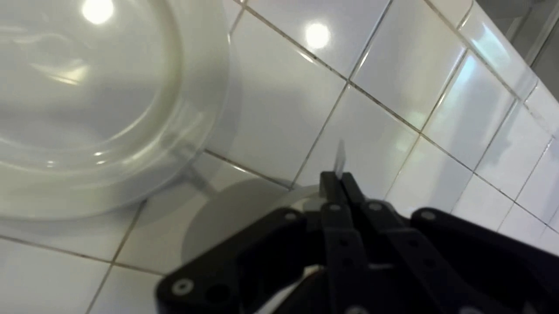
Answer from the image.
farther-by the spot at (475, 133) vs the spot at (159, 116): 15.7 cm
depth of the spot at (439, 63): 33.1 cm
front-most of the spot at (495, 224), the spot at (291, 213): the spot at (291, 213)
